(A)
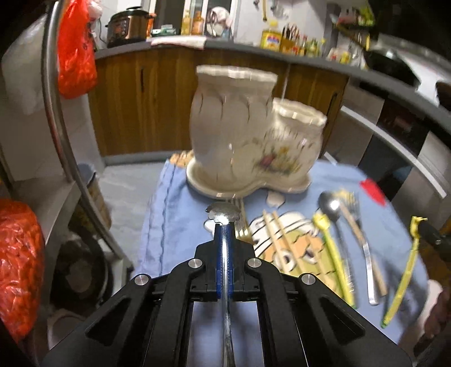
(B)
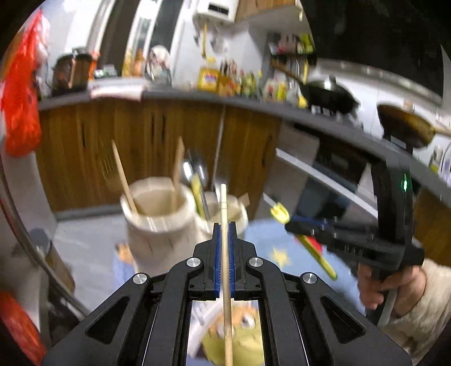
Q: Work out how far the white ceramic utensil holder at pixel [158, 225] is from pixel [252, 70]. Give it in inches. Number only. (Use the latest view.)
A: 60.7
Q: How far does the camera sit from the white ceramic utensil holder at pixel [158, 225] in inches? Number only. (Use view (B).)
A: 6.1
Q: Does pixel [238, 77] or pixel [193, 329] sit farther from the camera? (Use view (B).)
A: pixel [238, 77]
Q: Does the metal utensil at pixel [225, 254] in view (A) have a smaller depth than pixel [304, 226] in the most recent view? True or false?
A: true
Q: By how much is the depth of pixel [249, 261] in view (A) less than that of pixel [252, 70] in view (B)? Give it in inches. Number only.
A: 46.1
